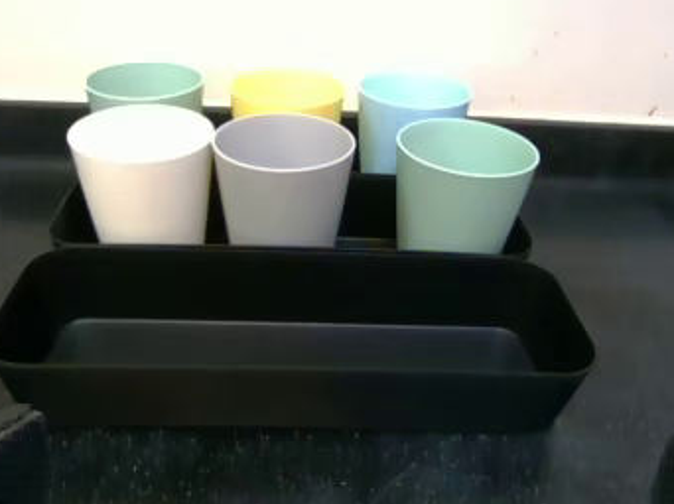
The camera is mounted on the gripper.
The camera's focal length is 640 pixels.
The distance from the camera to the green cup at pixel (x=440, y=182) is 13.3 inches.
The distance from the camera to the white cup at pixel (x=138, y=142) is 14.6 inches.
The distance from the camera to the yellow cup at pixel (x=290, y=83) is 18.4 inches.
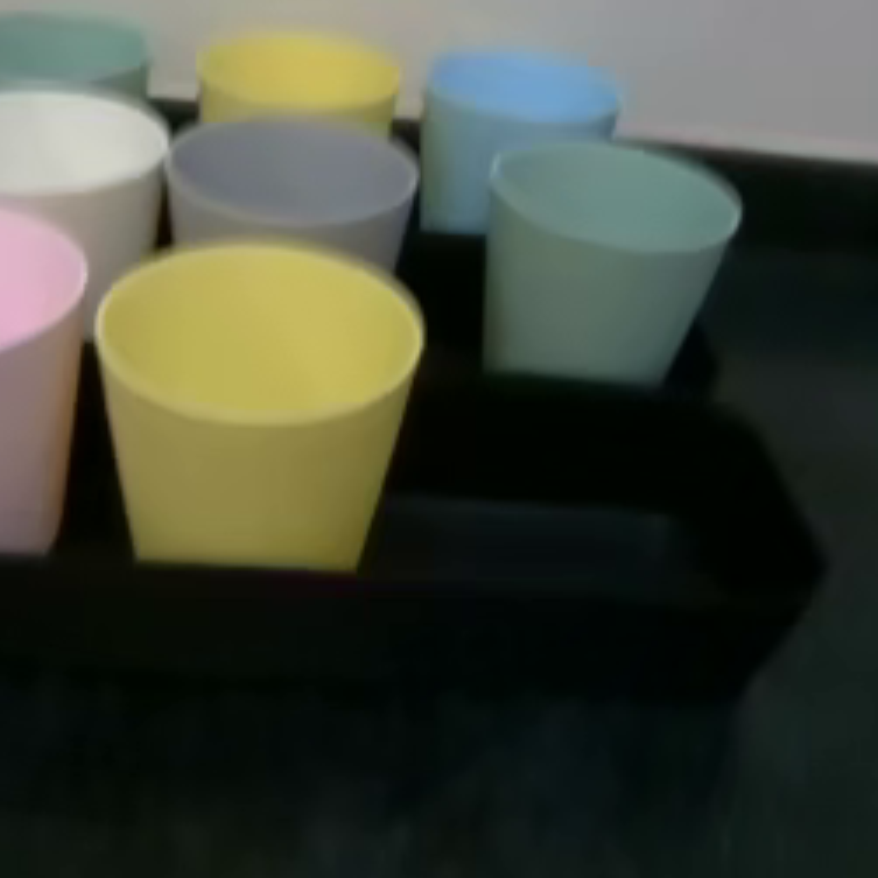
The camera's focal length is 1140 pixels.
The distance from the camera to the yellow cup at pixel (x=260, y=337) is 12.3 inches.
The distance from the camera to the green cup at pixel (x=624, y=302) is 13.5 inches.
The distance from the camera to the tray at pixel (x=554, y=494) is 14.3 inches.
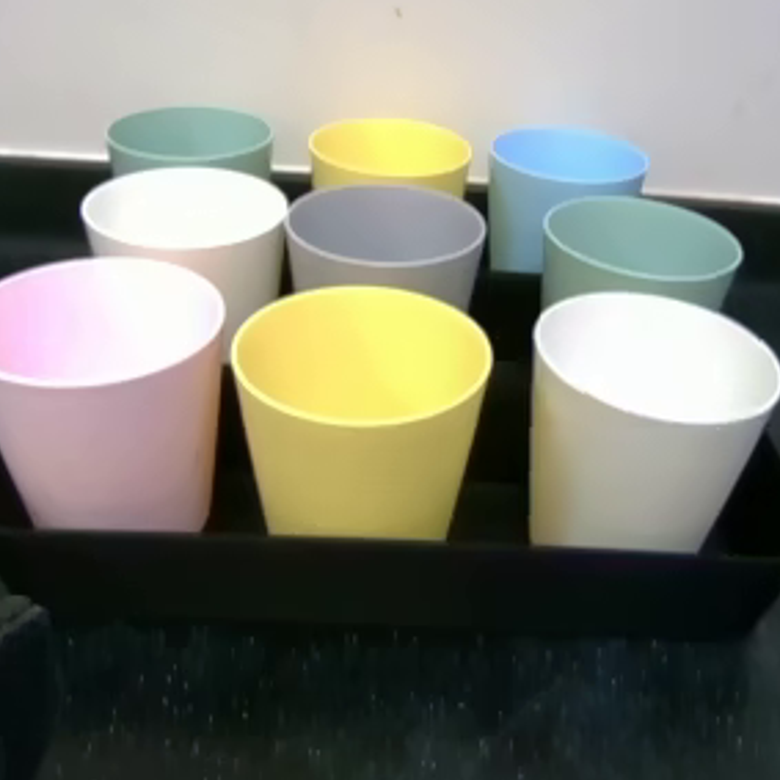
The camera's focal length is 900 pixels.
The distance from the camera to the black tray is 11.1 inches.
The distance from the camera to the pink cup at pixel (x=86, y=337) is 11.6 inches.
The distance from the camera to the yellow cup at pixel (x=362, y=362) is 12.3 inches.
